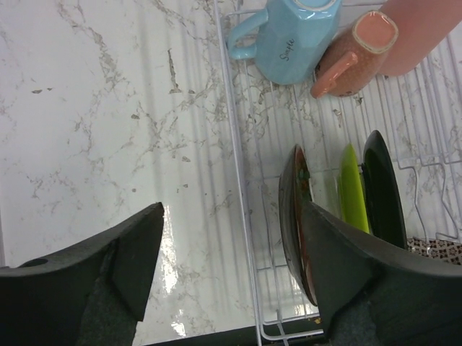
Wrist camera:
quick one: does the light blue cup move right or left to get to the black plate near (384, 208)?
right
Straight-line check: does the small salmon mug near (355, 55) lie more than 100 mm from the fingertips?
yes
For the light blue cup to reach the lime green plate near (350, 187), which vertical direction in the image does it need to move?
down
For avoiding the lime green plate near (350, 187), which lateral direction is correct for the gripper?
left
